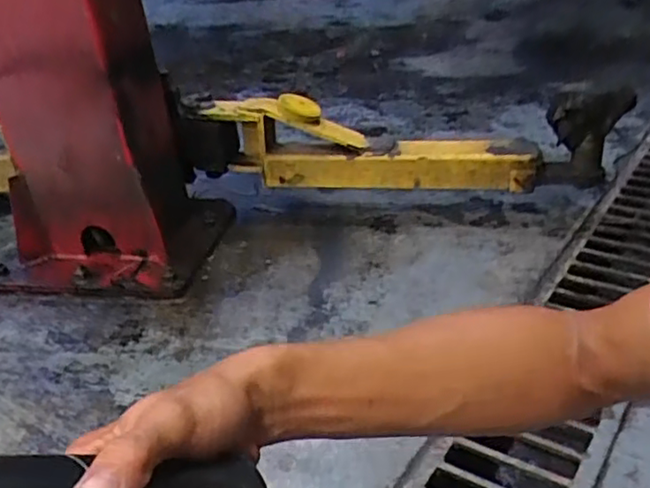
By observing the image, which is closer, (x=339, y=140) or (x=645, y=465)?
(x=645, y=465)

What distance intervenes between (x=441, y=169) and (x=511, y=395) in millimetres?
1021

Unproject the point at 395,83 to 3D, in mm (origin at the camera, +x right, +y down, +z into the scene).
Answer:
(274, -626, 2554)

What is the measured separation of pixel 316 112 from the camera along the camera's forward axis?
1.486 meters

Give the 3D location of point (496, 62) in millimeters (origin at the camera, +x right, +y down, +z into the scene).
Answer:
(714, -755, 2721)

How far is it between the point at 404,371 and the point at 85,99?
909mm

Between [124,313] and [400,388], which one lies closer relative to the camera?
[400,388]

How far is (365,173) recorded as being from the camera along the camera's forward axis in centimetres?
144.2

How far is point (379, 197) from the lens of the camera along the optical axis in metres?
1.567

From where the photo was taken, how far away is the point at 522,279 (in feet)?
4.142

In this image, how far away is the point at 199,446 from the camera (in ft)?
1.018

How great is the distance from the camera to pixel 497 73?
2565 millimetres

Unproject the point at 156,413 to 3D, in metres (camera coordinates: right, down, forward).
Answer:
(-0.077, 0.078, 0.301)

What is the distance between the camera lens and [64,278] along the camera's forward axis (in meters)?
1.315

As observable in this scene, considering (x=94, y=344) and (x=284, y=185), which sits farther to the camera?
(x=284, y=185)

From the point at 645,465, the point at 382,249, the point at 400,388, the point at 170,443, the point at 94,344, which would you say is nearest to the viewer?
the point at 170,443

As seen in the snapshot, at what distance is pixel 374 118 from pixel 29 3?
4.247 ft

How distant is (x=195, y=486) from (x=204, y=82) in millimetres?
2139

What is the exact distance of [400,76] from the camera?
102.70 inches

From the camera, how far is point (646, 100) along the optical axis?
2057 millimetres

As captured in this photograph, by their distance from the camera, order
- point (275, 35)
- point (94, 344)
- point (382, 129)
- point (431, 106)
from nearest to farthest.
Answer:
point (94, 344)
point (382, 129)
point (431, 106)
point (275, 35)

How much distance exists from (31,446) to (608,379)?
0.859 m

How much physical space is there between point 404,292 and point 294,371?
87.8 cm
